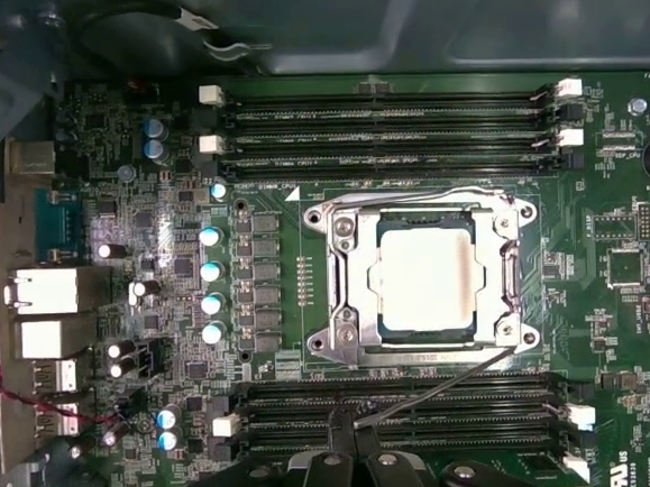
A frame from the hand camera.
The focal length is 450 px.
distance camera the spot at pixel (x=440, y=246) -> 19.1 centimetres
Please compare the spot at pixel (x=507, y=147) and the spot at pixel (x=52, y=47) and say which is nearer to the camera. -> the spot at pixel (x=52, y=47)
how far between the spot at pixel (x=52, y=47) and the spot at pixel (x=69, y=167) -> 4.7 centimetres
